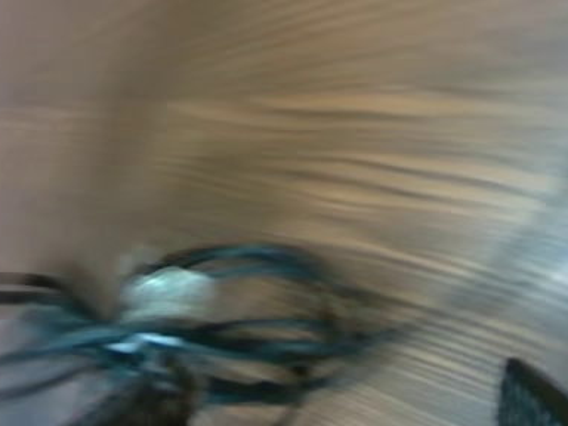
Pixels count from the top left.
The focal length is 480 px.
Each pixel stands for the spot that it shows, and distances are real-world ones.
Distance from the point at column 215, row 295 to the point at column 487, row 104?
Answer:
Around 179 millimetres
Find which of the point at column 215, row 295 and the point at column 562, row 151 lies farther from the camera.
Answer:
The point at column 215, row 295
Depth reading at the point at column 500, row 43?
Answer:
Around 179 millimetres
